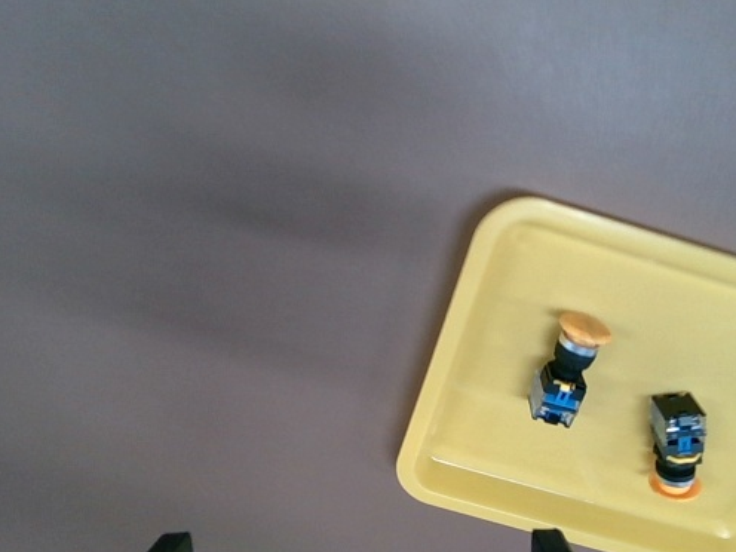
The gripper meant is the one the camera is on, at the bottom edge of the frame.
- Compute the lateral displacement of the yellow tray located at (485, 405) from the center of the fingertips. Answer in metres.
- From here, 0.082 meters to the right.
- How far ahead of the fingertips, along the gripper's axis, is the yellow tray? Answer in metres.
- 0.297 meters more.
